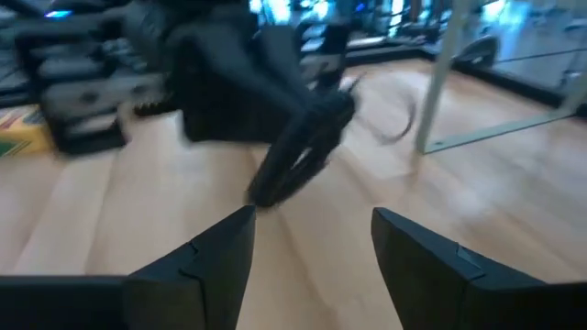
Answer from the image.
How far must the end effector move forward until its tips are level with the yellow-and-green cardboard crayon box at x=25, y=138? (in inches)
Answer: 8.3
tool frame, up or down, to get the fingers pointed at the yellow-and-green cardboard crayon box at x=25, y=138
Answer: down
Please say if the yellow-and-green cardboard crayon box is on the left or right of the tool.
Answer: left
